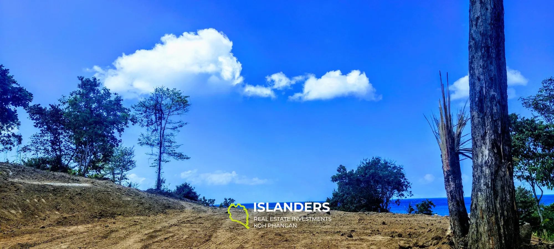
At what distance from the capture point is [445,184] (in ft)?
17.6

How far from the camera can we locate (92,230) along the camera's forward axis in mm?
7844

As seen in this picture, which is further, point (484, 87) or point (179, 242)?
point (179, 242)

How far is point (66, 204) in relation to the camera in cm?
986

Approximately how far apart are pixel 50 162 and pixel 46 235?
54.4 feet

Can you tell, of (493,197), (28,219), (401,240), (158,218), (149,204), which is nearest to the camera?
(493,197)

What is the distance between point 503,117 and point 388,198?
1370cm

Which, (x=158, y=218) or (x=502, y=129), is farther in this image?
(x=158, y=218)

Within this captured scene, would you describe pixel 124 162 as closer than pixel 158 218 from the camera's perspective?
No

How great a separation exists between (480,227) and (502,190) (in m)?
0.64

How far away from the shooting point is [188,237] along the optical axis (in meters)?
7.09

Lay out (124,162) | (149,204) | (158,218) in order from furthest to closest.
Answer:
(124,162) > (149,204) > (158,218)

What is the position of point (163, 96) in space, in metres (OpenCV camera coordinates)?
(-8.44, -2.08, 21.59)

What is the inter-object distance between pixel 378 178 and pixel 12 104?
24337mm

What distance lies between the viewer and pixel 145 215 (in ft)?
35.1

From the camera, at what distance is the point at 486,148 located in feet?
14.8

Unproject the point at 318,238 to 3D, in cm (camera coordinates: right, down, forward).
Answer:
(96, 260, 666)

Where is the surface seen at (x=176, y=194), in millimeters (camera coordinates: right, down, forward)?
(-6374, 4410, 18453)

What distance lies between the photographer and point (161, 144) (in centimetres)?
2077

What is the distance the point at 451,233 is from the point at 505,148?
187cm

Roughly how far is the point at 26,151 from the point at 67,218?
16.0 metres

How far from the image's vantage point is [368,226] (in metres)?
7.82

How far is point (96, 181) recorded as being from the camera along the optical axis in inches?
549
